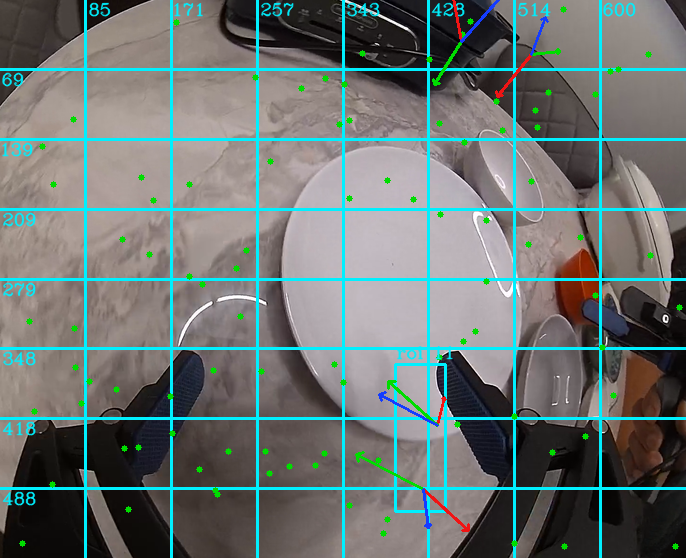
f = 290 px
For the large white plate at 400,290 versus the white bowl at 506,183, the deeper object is the white bowl.
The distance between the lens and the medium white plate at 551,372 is 28.6 cm.
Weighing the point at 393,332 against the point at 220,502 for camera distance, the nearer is the point at 220,502.
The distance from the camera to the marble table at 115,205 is 14.4 cm.
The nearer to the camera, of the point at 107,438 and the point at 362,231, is the point at 107,438.
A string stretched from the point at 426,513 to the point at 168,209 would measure 29.9 cm.
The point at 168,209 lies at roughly 15.9 cm from the camera.
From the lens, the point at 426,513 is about 17.6 cm away.
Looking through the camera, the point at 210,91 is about 19.3 cm away.
